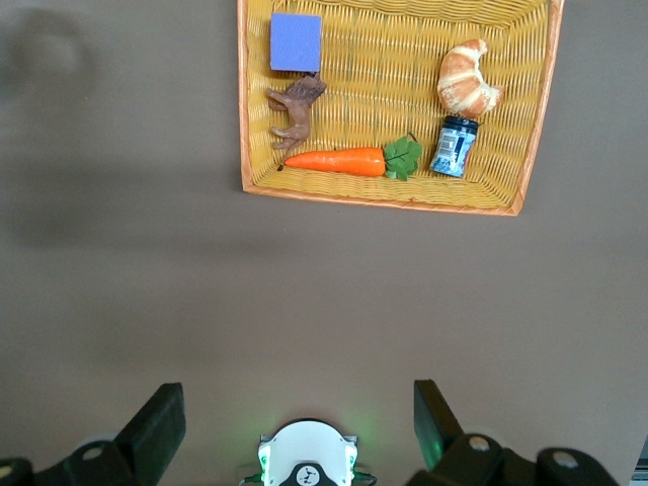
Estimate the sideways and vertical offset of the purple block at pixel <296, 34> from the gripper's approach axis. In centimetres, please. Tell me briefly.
It's 2.2cm left and 27.3cm up in the gripper's frame.
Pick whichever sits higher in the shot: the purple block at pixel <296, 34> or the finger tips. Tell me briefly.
The purple block at pixel <296, 34> is higher in the shot.
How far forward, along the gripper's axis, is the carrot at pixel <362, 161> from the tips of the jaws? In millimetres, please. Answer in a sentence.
In the gripper's forward direction, the gap from the tips to the carrot at pixel <362, 161> measures 403mm.
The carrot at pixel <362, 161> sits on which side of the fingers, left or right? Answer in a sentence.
Measured against the claw, the carrot at pixel <362, 161> lies right.
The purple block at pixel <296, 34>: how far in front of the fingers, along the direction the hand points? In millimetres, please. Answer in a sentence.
The axial distance from the jaws to the purple block at pixel <296, 34> is 335mm.
